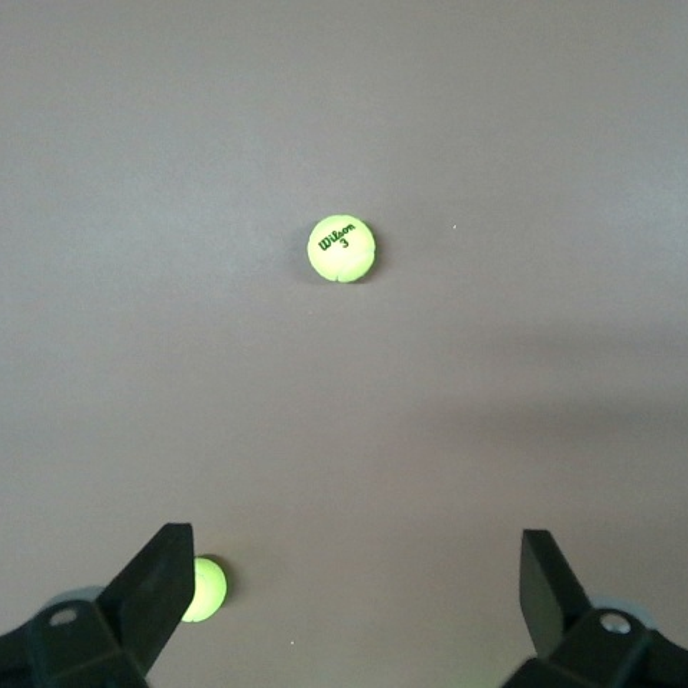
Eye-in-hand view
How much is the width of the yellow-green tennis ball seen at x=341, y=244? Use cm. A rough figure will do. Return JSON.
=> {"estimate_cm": 7}
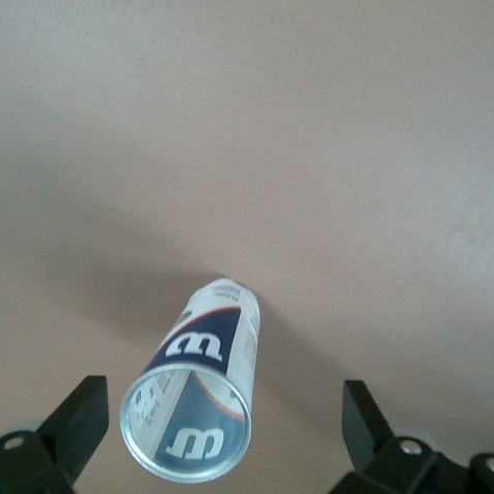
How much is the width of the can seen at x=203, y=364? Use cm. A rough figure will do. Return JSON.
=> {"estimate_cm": 7}
